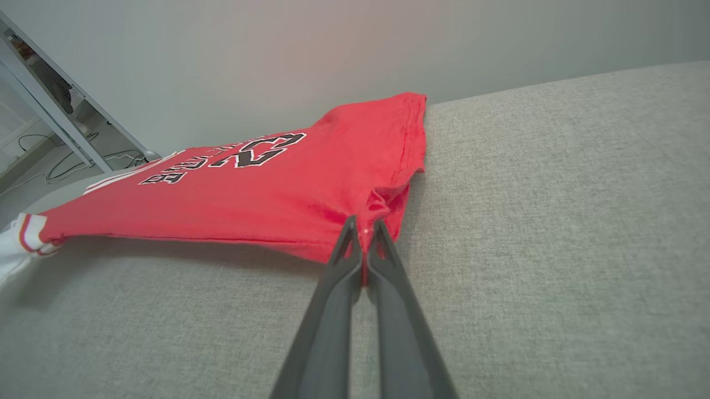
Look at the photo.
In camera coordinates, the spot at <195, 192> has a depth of 0.217m.
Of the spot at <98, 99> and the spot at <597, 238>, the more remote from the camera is the spot at <98, 99>.
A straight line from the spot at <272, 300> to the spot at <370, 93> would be 0.402m long.
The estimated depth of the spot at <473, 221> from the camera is 0.160m.
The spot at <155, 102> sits 0.603m from the camera.
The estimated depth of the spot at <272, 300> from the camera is 0.163m.
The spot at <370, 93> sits 0.474m from the camera.
